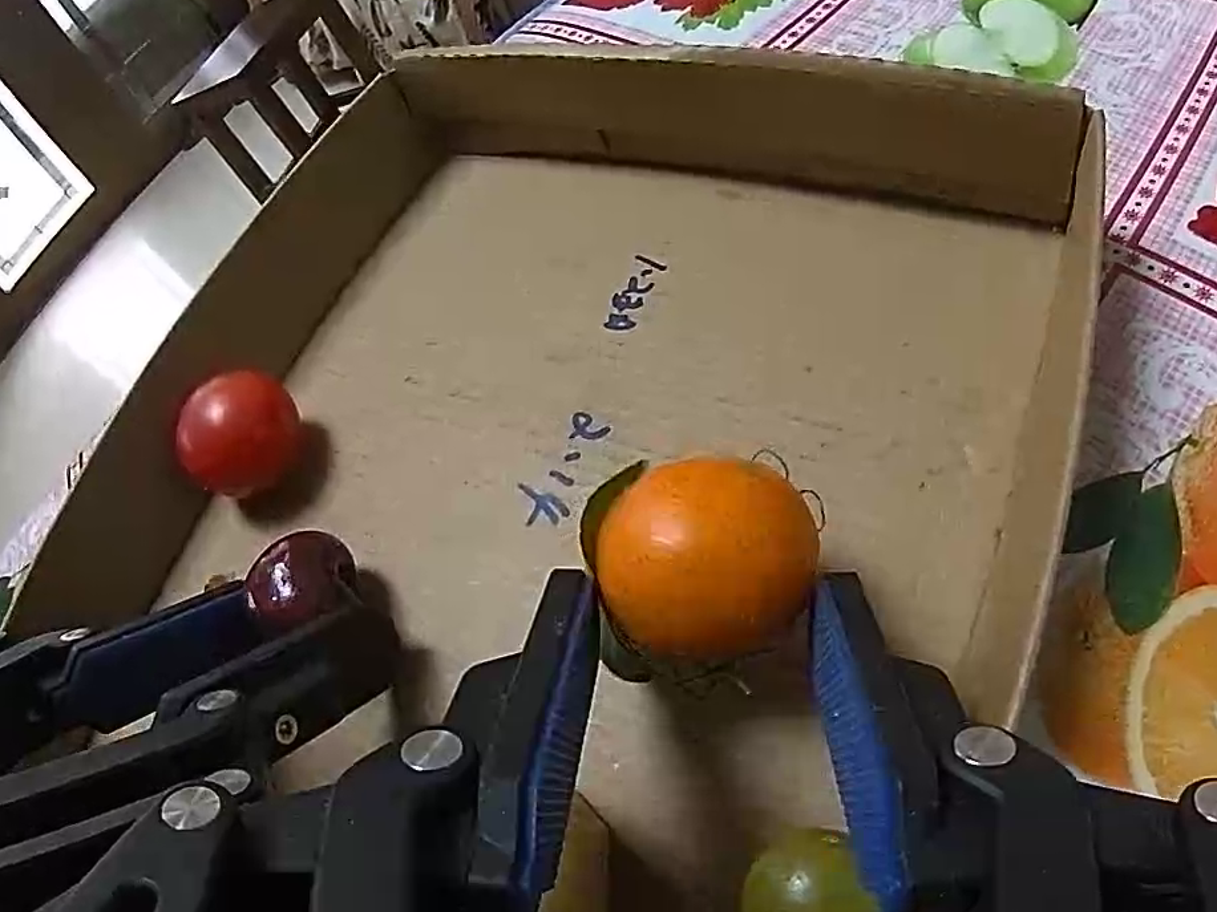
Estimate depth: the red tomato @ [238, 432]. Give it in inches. Approximately 6.9 inches.
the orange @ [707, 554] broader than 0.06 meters nope
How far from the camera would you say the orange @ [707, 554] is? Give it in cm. Close to 11.1 centimeters.
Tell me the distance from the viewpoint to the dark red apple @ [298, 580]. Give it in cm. I'd estimate 14.8 centimeters.
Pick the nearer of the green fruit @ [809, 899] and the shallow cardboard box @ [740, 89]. Looks like the green fruit.
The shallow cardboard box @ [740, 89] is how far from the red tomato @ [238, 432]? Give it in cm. About 14.7 centimeters, straight-line.
